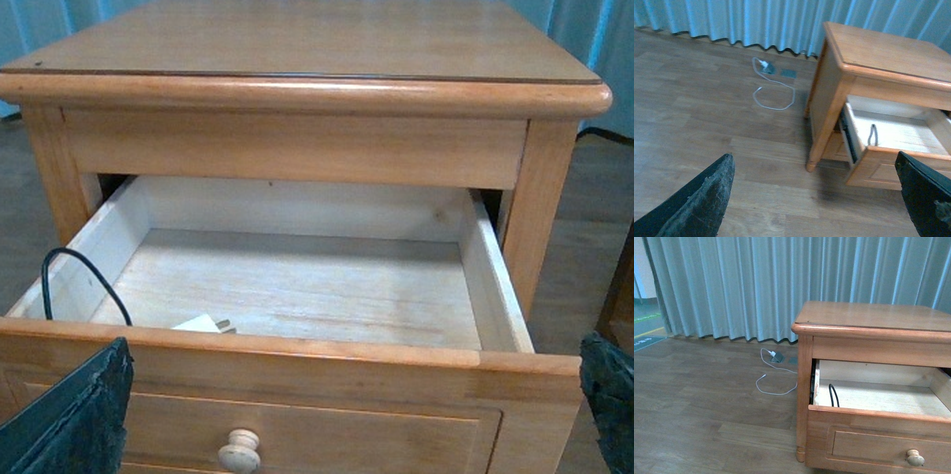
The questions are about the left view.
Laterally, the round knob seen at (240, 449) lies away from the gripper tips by 0.044 metres left.
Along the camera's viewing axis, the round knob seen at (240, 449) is 0.309 metres out.
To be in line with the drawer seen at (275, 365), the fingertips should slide 0.023 metres left.
